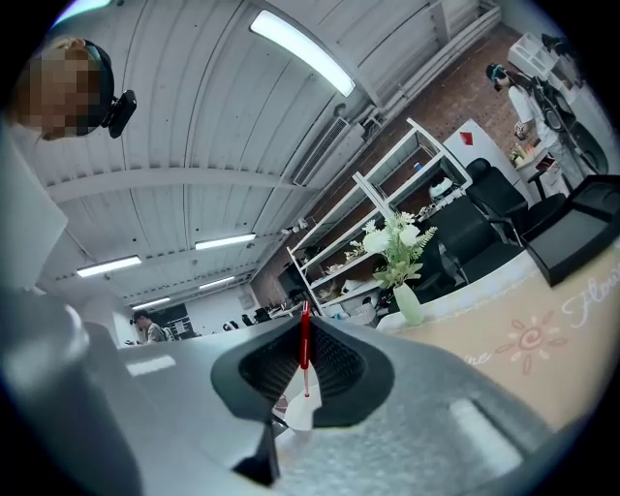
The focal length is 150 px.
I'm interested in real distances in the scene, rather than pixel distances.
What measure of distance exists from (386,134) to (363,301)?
9.100 feet

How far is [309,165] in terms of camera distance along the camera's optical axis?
2.181 m

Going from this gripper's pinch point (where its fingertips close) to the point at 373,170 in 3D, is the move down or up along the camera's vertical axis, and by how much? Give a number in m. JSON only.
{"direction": "up", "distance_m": 1.008}

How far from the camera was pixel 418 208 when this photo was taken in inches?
71.29

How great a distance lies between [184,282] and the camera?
11.778 feet

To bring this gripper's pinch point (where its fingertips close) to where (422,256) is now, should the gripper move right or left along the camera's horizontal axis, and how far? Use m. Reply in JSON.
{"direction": "right", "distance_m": 1.065}

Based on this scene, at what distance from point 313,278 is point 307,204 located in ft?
5.582

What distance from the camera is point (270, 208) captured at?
10.283 ft

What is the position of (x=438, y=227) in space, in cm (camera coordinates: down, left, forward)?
(-15.4, -122.9, 108.3)

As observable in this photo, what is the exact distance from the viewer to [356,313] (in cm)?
196.5

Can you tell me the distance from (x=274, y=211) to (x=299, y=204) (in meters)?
0.663

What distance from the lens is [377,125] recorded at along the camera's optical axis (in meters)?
1.792

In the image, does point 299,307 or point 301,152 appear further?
point 299,307

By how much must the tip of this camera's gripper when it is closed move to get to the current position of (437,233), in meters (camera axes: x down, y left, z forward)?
(-0.142, -1.210, 0.969)

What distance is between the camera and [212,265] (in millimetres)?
3837

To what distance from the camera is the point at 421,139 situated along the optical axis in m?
1.480

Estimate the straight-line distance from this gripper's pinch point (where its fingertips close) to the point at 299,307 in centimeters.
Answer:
380.4

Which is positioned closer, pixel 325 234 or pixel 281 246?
pixel 325 234

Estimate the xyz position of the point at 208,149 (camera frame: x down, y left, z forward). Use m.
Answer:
(-1.122, 1.162, 1.371)

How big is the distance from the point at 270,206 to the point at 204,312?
3906mm

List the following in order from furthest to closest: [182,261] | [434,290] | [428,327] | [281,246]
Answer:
[281,246]
[182,261]
[434,290]
[428,327]

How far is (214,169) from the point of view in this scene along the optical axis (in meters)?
1.627

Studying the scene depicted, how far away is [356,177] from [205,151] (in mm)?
1939

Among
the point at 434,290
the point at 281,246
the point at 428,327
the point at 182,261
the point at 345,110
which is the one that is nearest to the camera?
the point at 428,327

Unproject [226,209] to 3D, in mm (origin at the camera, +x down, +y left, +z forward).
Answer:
(-617, 1455, 2428)

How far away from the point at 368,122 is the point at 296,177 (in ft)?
4.744

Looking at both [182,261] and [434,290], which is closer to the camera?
[434,290]
